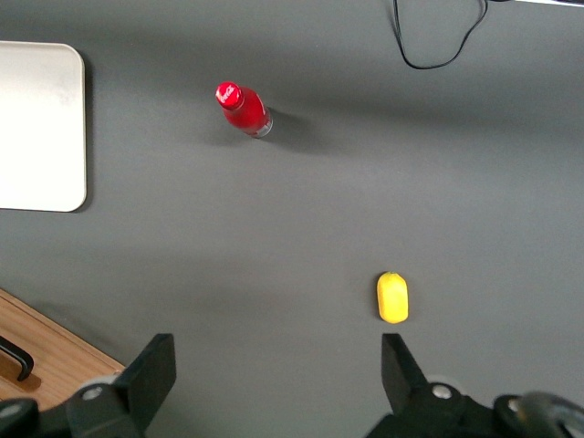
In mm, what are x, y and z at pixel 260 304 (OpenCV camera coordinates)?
(-62, 148, 606)

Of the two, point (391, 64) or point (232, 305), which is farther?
point (232, 305)

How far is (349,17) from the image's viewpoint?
0.538 metres

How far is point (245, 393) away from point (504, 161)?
0.572m

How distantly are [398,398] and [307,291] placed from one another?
0.485 meters

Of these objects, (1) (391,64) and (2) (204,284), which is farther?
(2) (204,284)

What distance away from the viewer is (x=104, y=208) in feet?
1.929

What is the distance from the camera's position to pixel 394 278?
56.2cm

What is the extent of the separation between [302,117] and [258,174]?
11.3 cm

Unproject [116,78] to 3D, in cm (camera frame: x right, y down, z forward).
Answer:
(-27.9, -21.2, 56.1)

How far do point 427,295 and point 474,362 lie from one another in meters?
0.147

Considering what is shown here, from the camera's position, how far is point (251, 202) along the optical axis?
0.582m

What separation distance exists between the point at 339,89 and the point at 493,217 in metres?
0.315

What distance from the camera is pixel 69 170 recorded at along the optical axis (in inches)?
22.65

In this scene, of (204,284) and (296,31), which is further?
(204,284)

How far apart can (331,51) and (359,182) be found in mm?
201

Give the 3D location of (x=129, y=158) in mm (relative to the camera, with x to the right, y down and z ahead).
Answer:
(-267, -92, 577)

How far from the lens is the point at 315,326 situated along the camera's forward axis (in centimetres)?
60.9

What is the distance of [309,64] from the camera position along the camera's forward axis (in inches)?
21.64

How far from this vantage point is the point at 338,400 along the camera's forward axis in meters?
0.631

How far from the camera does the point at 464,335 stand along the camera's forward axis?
608mm
